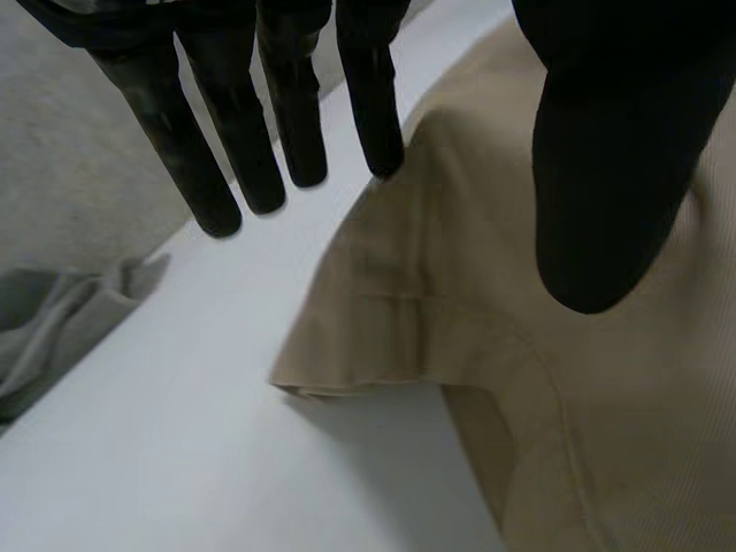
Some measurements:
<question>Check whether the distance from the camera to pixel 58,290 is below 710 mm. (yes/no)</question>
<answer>yes</answer>
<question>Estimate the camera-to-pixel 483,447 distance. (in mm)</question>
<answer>about 165 mm</answer>
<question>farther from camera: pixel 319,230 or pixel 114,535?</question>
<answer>pixel 319,230</answer>
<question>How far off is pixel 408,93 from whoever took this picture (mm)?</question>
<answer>about 492 mm</answer>
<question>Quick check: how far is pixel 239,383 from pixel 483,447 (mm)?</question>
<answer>about 167 mm</answer>
